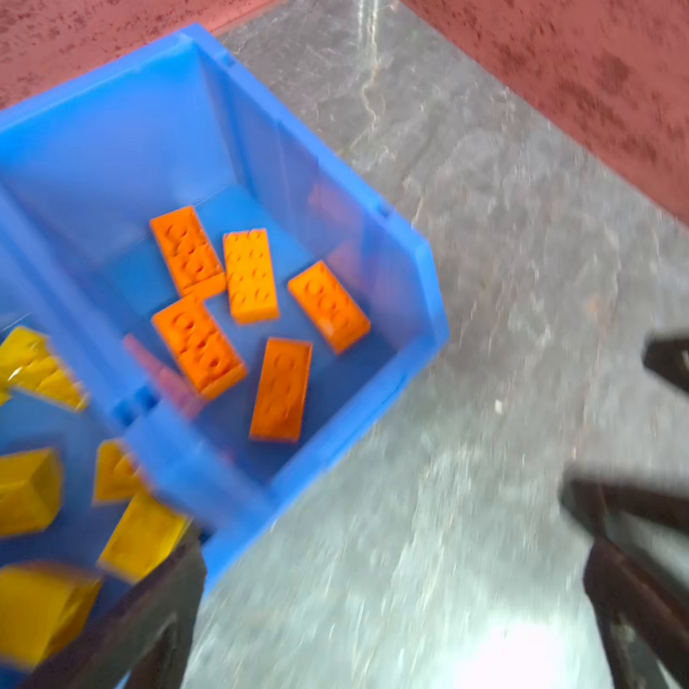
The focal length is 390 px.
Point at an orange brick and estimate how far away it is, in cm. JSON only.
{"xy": [335, 314], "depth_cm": 29.1}
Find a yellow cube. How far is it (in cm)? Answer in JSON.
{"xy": [10, 503], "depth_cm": 21.9}
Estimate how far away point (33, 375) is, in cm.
24.5
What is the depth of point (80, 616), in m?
0.214
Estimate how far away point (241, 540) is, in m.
0.194
